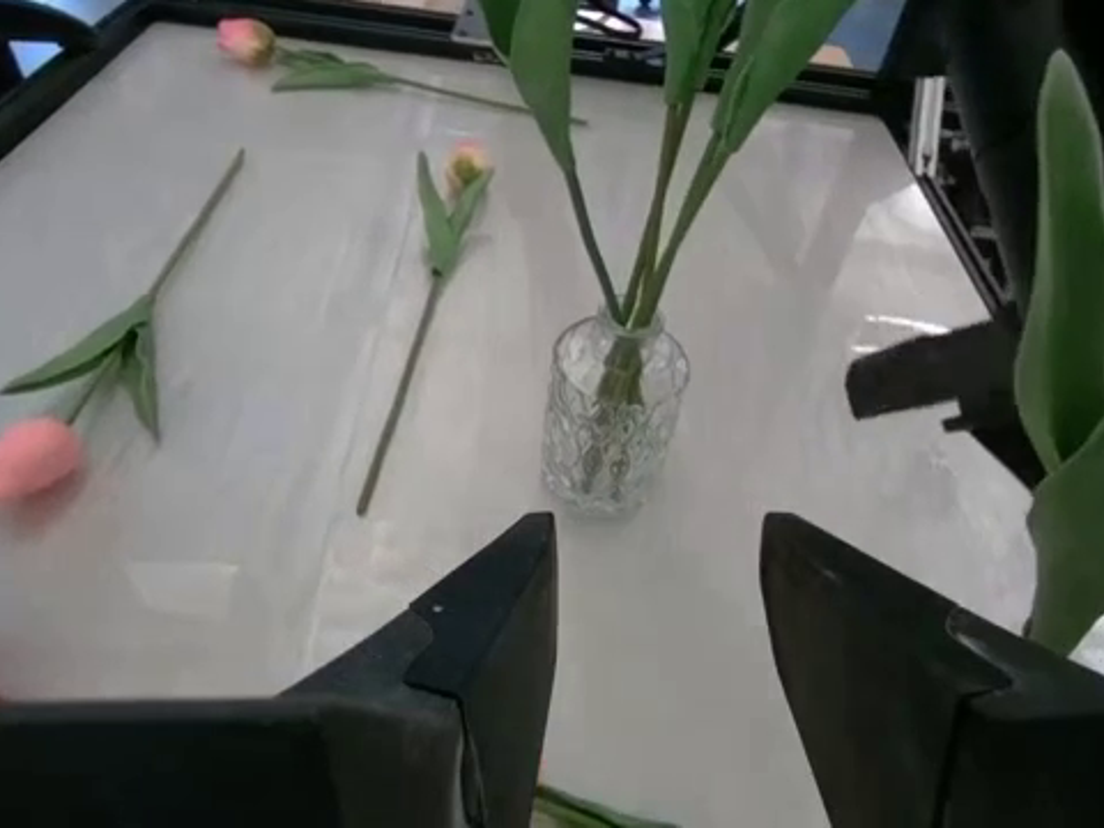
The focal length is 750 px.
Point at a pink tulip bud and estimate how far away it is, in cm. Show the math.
Pixel: (35, 456)
Opposite edges: (5, 431), (35, 491)
Size in the image = √((35 − 5)² + (491 − 431)²) = 67 px
True size ≈ 3.1 cm
Depth = focal length × true size ÷ size in the image = 750 × 3.1 ÷ 67 = 34.7 cm
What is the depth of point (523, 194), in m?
0.57
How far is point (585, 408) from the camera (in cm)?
33.3
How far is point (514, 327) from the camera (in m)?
0.47
